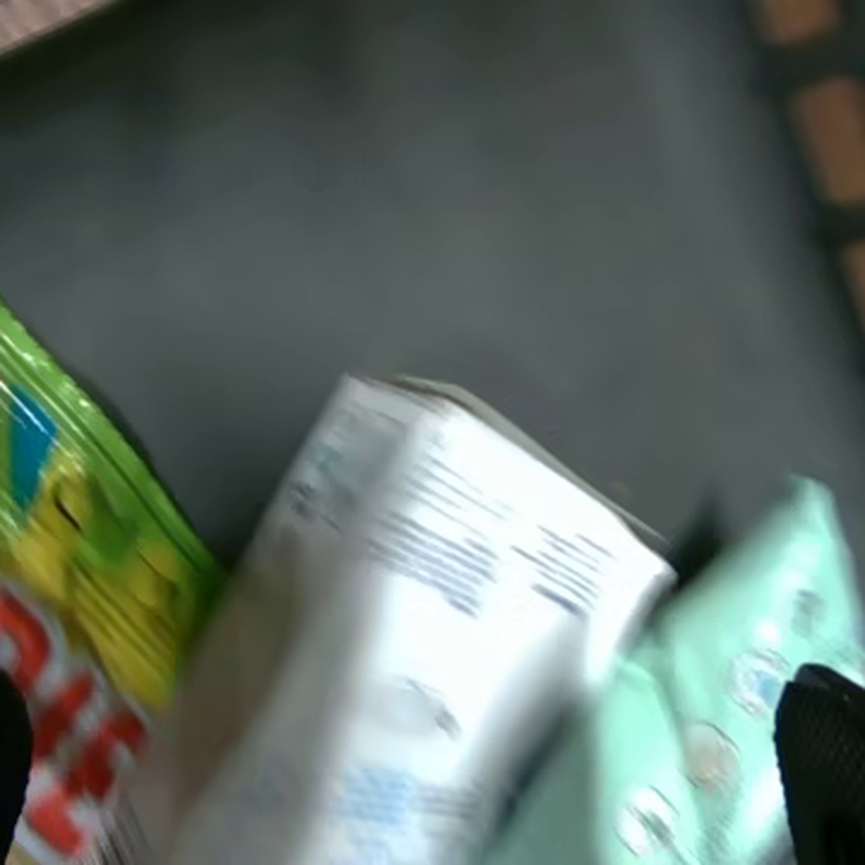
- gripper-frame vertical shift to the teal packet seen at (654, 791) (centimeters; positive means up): -5
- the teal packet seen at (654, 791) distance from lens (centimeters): 14
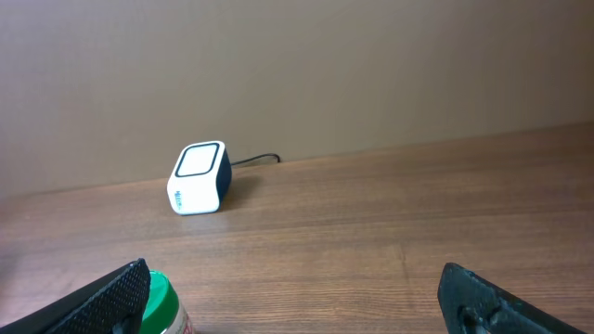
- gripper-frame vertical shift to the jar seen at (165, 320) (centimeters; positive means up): -13
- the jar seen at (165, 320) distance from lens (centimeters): 23
